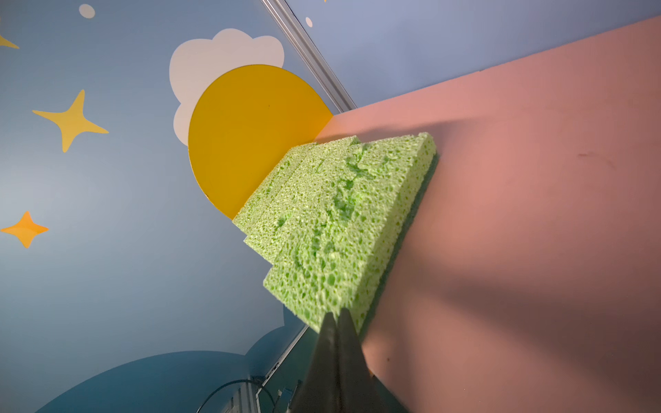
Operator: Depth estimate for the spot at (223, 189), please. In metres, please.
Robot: 0.280 m
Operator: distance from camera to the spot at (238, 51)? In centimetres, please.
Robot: 52.8 cm
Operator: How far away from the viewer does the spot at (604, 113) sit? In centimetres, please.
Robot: 9.8 cm
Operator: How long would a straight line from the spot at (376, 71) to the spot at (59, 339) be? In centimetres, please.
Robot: 84.7 cm
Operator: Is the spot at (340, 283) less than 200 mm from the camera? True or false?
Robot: True
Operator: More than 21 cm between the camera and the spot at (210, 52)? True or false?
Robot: True
